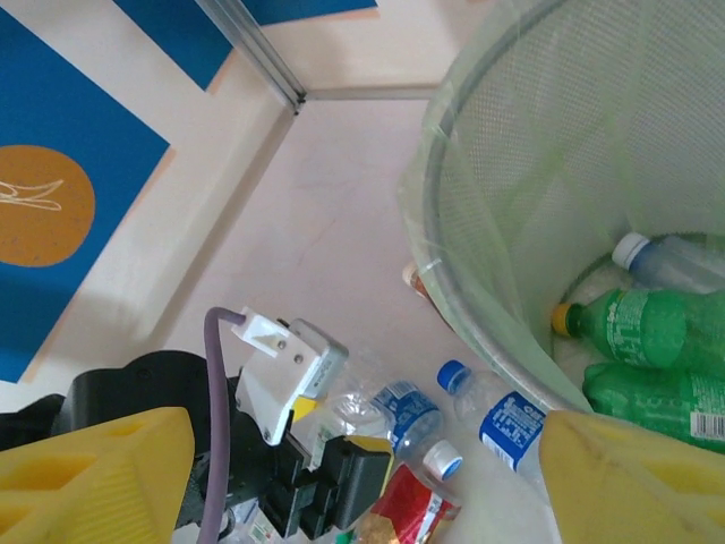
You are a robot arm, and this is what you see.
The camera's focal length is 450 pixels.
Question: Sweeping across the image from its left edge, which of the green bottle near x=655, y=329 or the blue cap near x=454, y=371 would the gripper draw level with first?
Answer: The blue cap.

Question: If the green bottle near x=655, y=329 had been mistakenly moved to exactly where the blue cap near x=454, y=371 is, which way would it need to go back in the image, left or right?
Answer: Right.

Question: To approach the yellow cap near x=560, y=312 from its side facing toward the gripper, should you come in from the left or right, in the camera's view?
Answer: Left.

